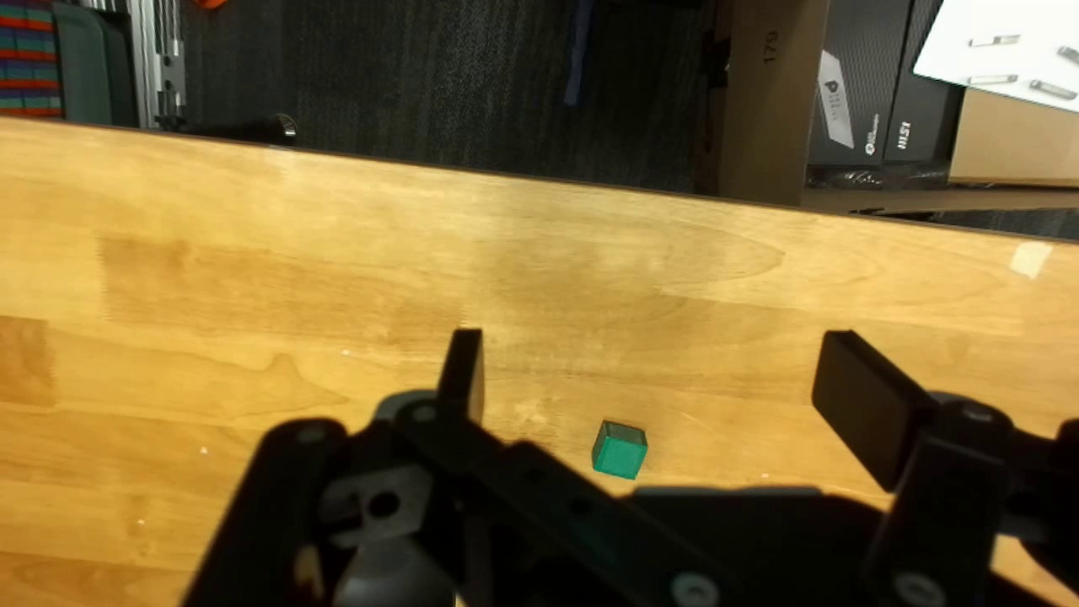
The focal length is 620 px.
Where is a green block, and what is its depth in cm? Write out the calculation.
Position in the image: (620, 448)
Edges: (595, 443), (644, 457)
Size in pixels = √((644 - 595)² + (457 - 443)²) = 51 px
Physical size ≈ 3.9 cm
Depth = focal length × physical size / size in pixels = 620 × 3.9 / 51 = 47.4 cm
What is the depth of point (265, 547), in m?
0.08
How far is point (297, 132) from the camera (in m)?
1.18
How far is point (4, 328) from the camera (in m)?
0.48
